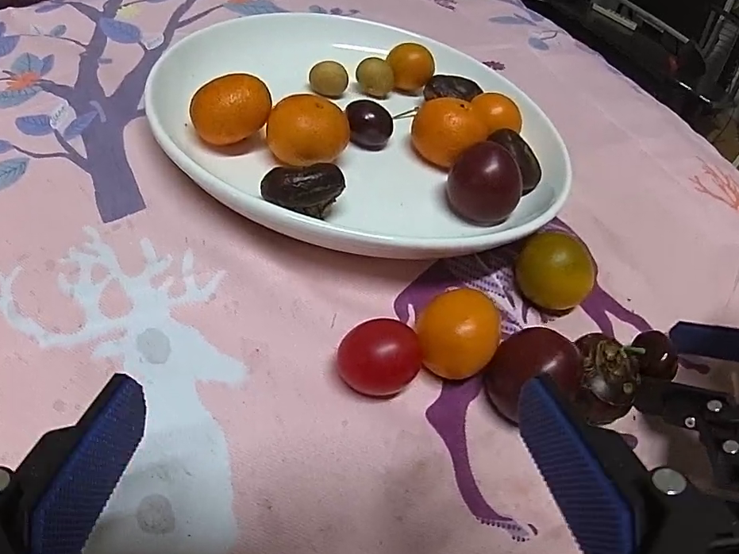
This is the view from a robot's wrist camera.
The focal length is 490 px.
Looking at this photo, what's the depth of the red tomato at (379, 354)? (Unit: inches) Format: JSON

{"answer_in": 6.7}

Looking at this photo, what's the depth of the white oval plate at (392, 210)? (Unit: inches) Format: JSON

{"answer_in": 9.7}

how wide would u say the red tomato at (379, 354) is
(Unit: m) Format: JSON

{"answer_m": 0.031}

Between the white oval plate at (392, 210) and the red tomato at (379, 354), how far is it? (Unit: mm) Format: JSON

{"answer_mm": 96}

